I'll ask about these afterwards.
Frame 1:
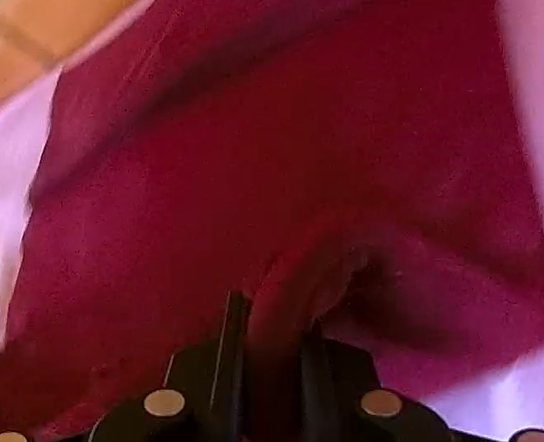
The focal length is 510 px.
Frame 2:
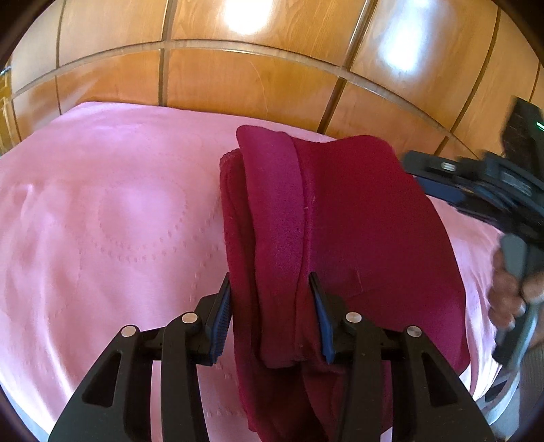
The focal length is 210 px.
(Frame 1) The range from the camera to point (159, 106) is 0.293 meters.
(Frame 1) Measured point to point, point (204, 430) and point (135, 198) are 0.221 meters apart.
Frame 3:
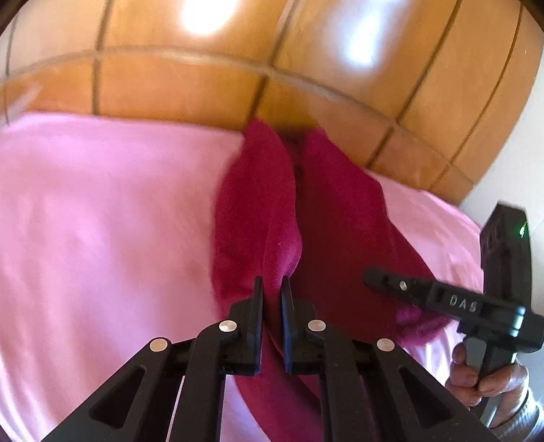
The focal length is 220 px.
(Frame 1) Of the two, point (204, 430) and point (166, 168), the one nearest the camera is point (204, 430).
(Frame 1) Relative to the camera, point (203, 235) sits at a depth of 0.223 meters.
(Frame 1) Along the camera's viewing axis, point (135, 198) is 0.275 meters out.
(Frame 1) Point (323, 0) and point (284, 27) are 0.025 meters apart.
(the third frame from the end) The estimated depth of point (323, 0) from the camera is 0.231 meters.
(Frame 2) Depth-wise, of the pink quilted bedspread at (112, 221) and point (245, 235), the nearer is point (245, 235).
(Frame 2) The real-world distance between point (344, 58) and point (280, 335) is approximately 0.479 meters.
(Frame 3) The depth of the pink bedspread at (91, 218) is 0.210 meters.
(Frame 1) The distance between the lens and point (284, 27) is 0.242 meters.
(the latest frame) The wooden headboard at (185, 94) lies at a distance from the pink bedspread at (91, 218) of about 0.348 meters.
